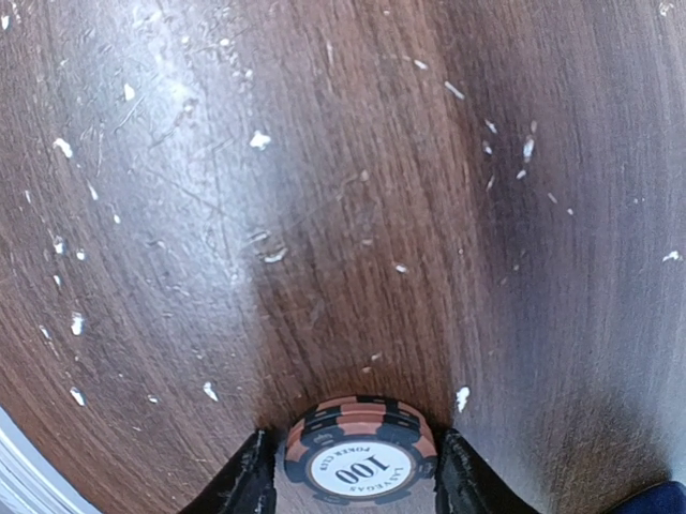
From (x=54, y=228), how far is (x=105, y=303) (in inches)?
0.89

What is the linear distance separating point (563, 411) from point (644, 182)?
6.9cm

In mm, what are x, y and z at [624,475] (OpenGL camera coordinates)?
(128, -103, -112)

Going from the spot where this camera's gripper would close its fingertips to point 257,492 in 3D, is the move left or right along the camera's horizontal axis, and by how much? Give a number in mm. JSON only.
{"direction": "left", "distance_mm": 24}

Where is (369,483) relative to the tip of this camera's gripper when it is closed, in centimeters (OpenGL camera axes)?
(0.4, -0.7, 0.8)

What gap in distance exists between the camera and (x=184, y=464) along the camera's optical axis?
99 millimetres

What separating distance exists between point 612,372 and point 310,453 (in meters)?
0.089

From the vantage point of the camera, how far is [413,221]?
67 millimetres

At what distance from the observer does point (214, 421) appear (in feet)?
0.292

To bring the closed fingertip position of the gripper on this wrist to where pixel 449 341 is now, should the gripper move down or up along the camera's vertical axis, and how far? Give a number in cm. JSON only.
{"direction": "up", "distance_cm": 3.5}

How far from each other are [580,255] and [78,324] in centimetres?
12.5

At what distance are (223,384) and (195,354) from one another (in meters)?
0.011

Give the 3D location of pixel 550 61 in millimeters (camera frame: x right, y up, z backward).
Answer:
(38, 36, -54)

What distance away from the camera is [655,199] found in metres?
0.064

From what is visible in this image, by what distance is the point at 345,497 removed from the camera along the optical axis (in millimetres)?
87

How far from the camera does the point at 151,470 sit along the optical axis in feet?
0.335

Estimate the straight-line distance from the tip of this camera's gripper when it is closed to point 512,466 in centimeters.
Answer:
5.7

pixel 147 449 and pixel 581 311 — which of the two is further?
pixel 147 449

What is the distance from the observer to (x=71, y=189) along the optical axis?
2.50 inches

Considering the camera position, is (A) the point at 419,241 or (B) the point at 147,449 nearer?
(A) the point at 419,241

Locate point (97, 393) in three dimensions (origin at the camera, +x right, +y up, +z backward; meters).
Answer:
(-0.077, -0.043, -0.087)

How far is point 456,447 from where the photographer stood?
0.079m

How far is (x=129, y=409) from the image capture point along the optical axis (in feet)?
0.293

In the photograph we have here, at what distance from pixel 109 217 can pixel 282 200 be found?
0.039 metres
